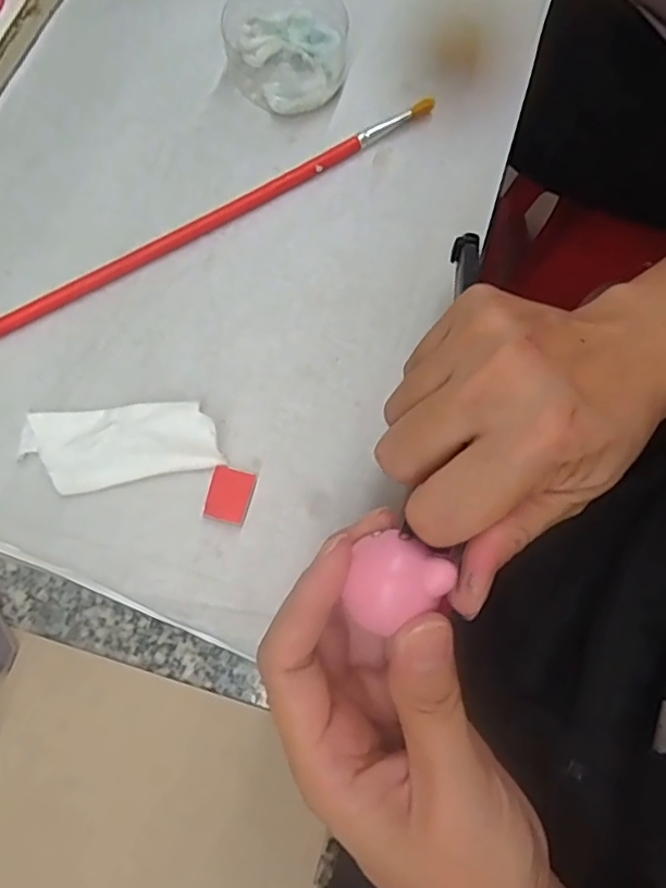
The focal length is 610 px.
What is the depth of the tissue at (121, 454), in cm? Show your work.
Endpoints: (21, 457), (217, 439)
True span ≈ 8.5 cm
Span in the image = sqrt((217 - 21)^2 + (457 - 439)^2) = 197 px
Distance from the camera = focal length * true span / span in the image = 610 * 8.5 / 197 = 26.3 cm
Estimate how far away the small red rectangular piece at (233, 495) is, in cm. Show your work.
Endpoints: (237, 469), (222, 522)
True span ≈ 2.4 cm
Span in the image = sqrt((237 - 222)^2 + (522 - 469)^2) = 55 px
Distance from the camera = focal length * true span / span in the image = 610 * 2.4 / 55 = 26.6 cm
